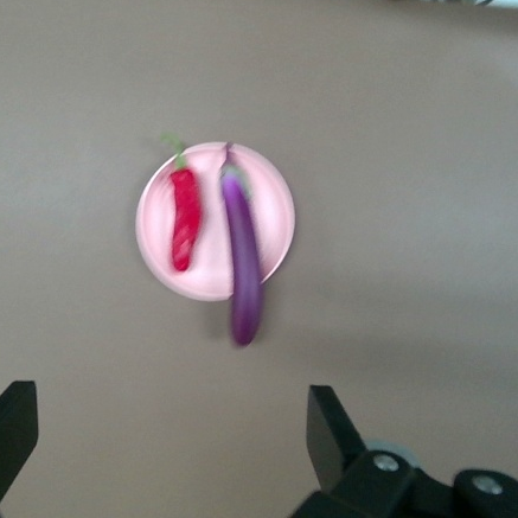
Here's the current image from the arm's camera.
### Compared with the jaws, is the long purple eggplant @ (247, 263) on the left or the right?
right

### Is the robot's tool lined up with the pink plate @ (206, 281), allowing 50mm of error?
yes

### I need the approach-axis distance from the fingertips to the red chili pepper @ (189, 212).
41.8cm

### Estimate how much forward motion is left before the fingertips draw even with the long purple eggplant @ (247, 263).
37.6cm

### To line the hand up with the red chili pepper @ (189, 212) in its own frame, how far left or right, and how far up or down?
left: 0.6cm, then up: 5.8cm

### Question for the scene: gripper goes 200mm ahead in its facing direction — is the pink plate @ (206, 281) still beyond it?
yes

